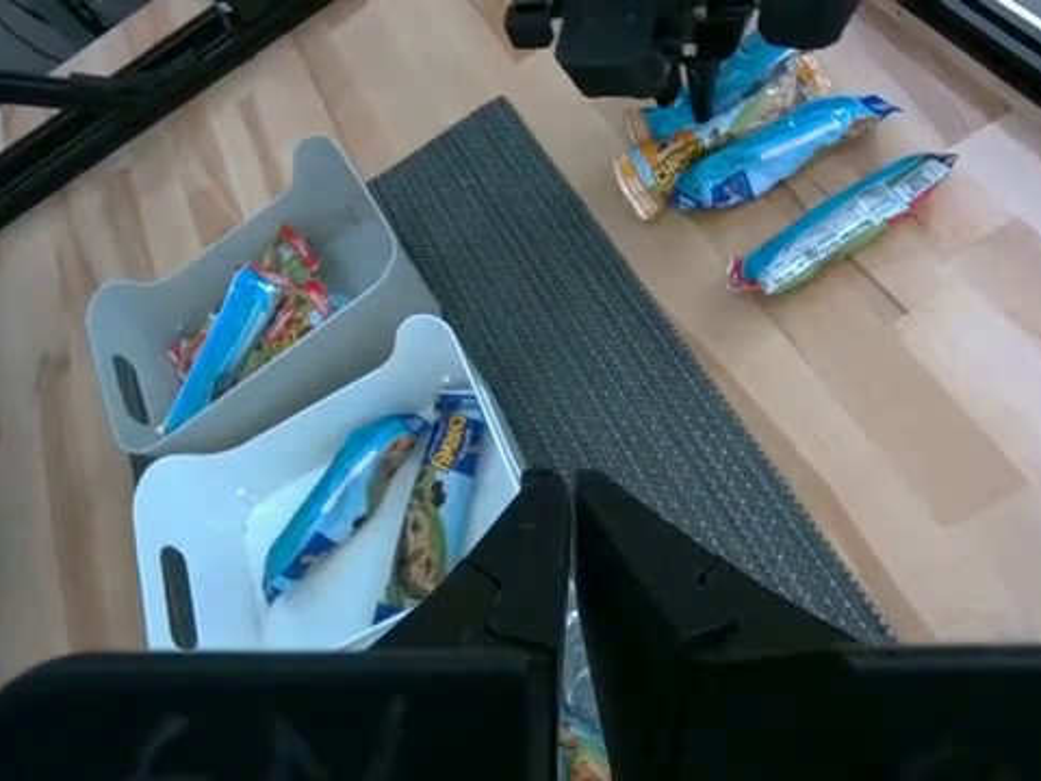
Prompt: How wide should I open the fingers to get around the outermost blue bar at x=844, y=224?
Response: Approximately 3.0 centimetres.

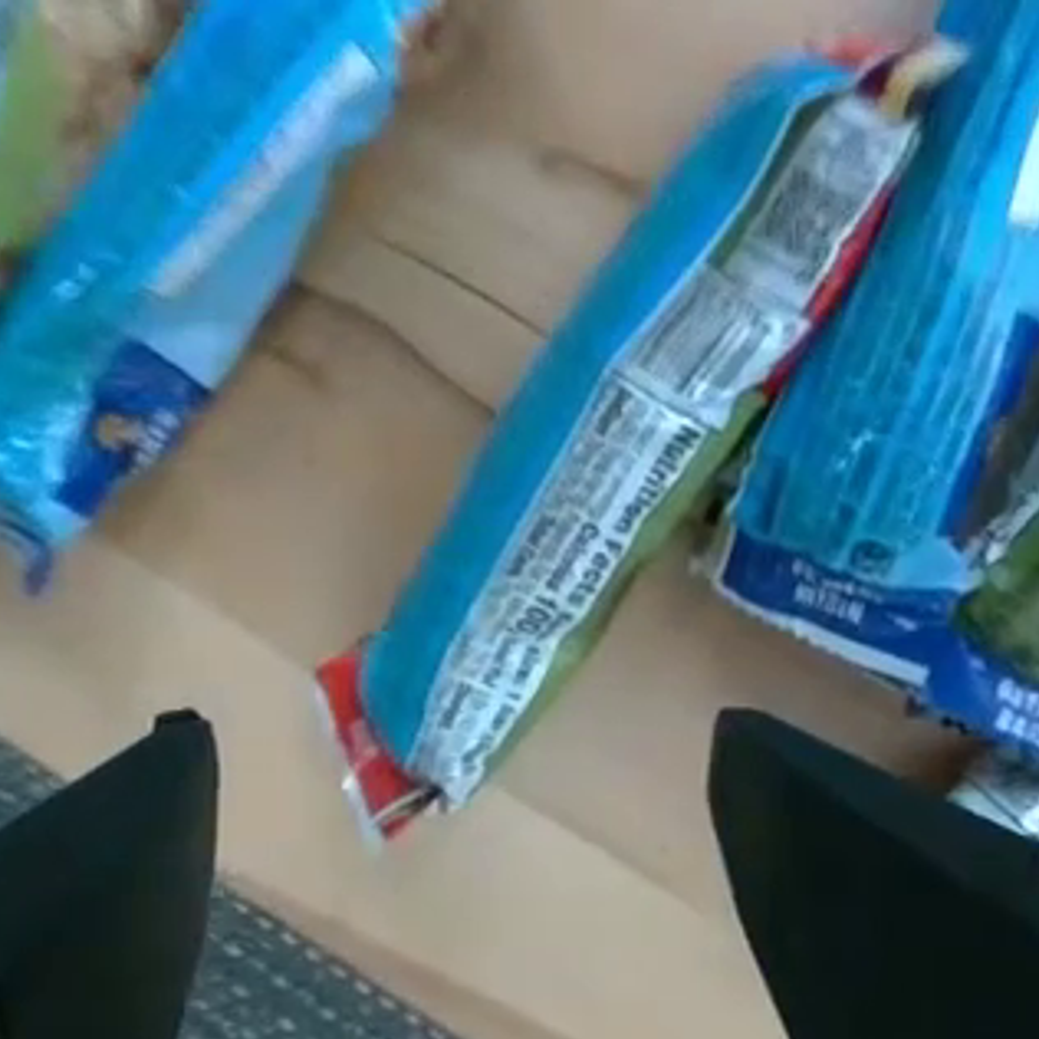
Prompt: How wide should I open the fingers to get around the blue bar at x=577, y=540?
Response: Approximately 3.0 centimetres.

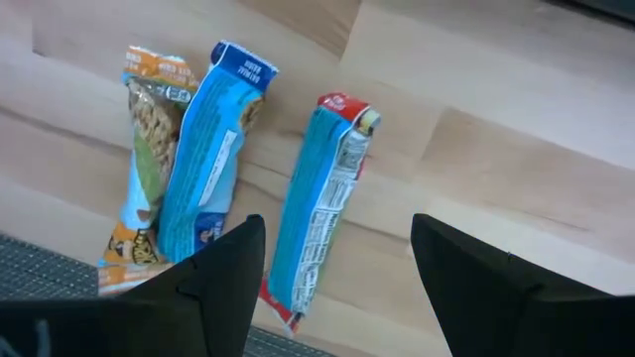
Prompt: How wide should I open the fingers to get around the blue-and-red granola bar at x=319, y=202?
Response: Approximately 2.9 centimetres.

